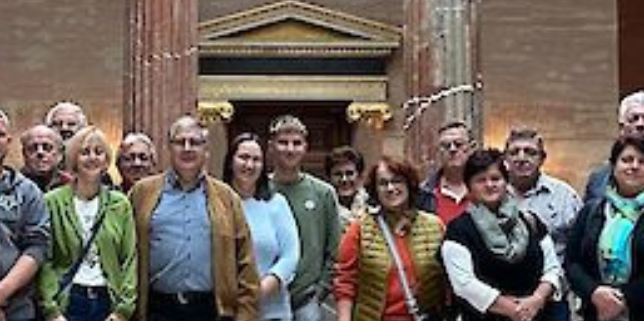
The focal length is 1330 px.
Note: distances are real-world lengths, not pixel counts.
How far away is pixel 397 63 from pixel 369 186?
1759 cm

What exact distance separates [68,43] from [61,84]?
2.53 ft

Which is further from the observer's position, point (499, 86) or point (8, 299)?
point (499, 86)

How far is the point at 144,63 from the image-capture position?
15.7 meters

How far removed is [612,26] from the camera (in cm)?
2443

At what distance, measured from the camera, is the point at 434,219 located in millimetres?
6182

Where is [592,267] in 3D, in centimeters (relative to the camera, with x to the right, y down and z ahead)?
(111, 44, 553)

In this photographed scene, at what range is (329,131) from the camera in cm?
2424

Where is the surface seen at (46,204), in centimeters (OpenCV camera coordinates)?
(-120, 19, 570)

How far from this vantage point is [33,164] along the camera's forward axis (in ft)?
19.8

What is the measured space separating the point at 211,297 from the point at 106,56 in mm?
19177

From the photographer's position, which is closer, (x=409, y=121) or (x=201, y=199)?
(x=201, y=199)

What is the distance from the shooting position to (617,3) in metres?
24.5

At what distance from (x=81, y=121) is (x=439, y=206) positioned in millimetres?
1893

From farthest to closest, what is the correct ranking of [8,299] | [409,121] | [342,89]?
[342,89]
[409,121]
[8,299]

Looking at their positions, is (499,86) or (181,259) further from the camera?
(499,86)

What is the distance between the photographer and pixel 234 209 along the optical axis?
5.83 meters

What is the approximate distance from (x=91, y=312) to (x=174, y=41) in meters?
10.3

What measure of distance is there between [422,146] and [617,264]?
32.5 ft

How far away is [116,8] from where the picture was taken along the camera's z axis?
2454cm

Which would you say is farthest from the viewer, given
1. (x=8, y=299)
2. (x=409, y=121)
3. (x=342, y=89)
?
(x=342, y=89)

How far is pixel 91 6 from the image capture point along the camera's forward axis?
2459 centimetres

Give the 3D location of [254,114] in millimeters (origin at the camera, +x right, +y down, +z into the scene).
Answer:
(-1230, -838, 24108)
